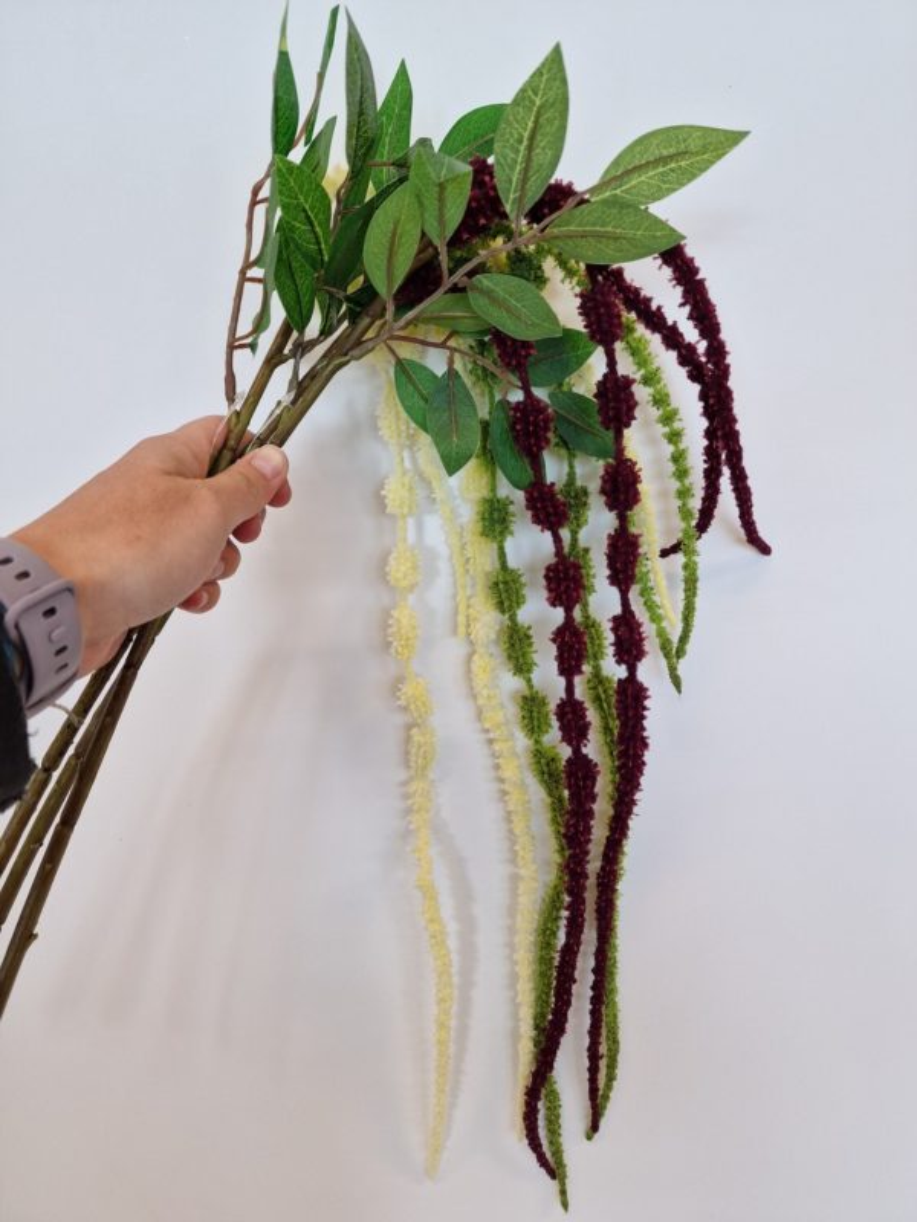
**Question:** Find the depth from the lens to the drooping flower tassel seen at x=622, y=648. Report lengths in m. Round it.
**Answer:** 0.66 meters

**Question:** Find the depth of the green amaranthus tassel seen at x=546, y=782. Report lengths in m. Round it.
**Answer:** 0.71 meters

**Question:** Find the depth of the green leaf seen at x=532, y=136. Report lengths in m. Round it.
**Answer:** 0.60 meters

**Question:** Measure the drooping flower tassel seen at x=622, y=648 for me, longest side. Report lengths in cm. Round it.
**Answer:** 43 centimeters

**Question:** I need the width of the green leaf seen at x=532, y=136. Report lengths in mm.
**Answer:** 32 millimeters

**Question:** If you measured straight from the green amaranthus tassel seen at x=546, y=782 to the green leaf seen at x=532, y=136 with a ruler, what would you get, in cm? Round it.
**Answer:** 34 centimeters

